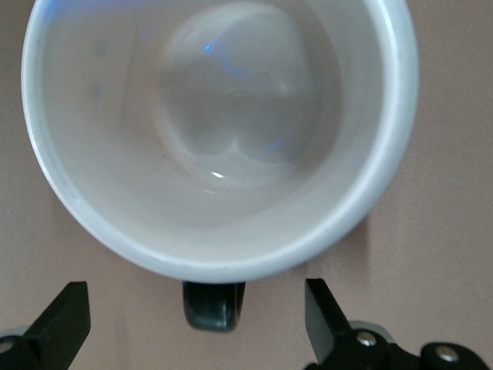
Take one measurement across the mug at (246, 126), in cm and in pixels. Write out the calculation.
True size: about 10.3 cm
Endpoints: (27, 126), (411, 126)
Apparent size = 411 - 27 = 384 px
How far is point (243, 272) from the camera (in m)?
0.096
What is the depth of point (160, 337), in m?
0.186
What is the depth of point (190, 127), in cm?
17.1
